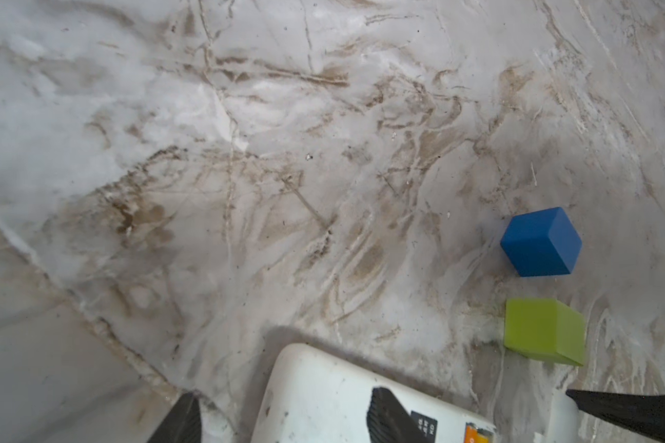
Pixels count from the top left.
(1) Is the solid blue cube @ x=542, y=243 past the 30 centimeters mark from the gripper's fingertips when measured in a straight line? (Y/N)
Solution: N.
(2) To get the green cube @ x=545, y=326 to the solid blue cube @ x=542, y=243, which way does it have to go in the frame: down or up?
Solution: up
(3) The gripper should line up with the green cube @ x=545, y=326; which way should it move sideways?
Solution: right
